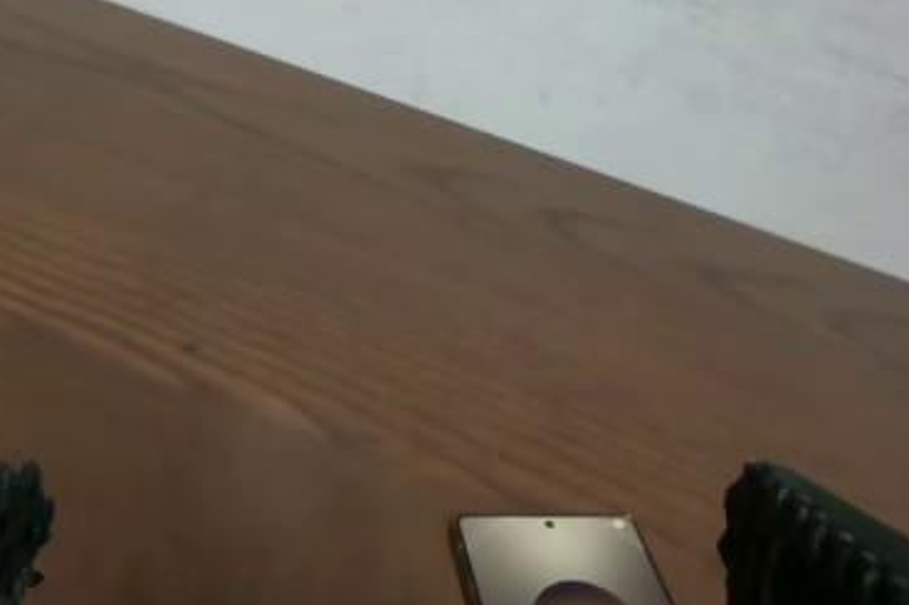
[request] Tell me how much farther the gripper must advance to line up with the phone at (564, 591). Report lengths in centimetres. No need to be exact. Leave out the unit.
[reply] 12
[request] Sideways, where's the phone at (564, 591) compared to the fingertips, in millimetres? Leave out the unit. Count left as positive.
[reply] -62
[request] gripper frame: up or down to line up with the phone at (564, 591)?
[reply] down
